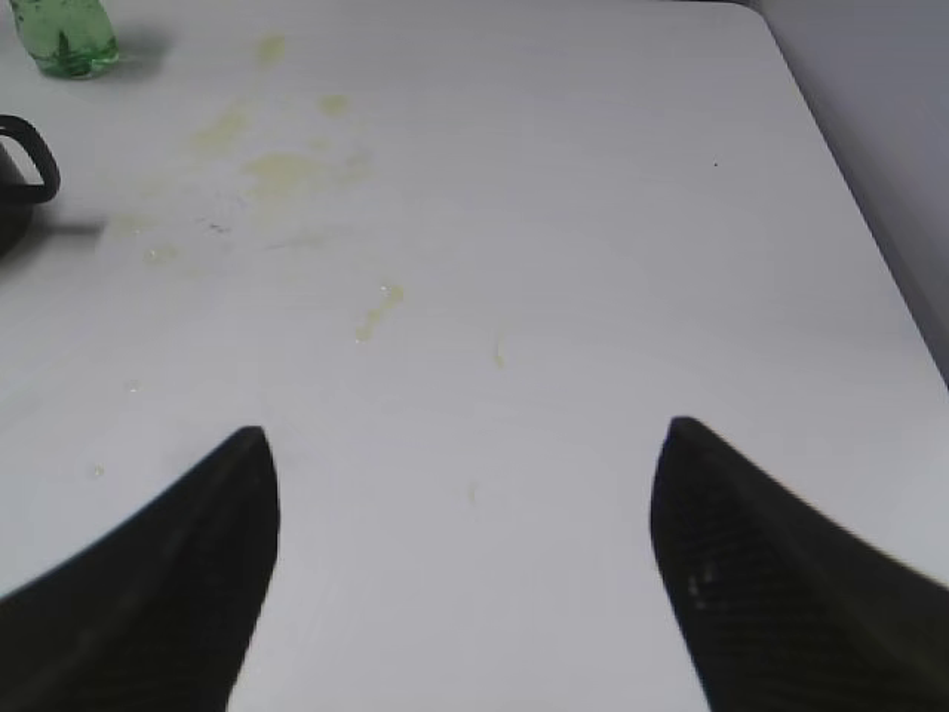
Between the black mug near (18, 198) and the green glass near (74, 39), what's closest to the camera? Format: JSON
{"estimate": "black mug"}
